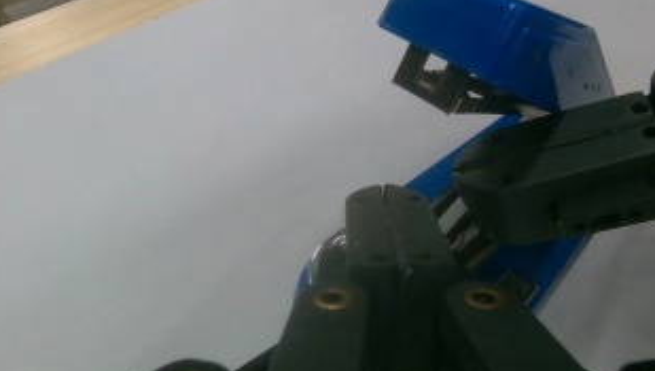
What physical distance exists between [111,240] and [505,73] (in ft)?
0.44

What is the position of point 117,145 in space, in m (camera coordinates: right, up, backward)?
(-0.085, 0.016, -0.189)

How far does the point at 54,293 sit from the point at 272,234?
0.231ft

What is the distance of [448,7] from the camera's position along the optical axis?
8.8cm

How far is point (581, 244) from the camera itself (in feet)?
0.48

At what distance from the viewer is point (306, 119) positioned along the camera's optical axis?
0.20 metres

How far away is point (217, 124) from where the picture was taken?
19.6 centimetres

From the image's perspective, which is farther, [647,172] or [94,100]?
[94,100]

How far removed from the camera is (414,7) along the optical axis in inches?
3.60

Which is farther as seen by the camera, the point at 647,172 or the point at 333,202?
the point at 333,202

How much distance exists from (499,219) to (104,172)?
14.8cm

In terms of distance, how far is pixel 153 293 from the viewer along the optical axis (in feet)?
0.47

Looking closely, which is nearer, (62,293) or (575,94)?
(575,94)

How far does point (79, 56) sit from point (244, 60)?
0.08 meters

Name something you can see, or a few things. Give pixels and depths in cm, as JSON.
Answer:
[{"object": "lid", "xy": [503, 39], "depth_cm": 8.4}]

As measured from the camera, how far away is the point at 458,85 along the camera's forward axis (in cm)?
9.9

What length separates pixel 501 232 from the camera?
9.9cm

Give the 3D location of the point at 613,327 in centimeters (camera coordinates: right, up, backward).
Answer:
(8.5, -4.2, -13.2)
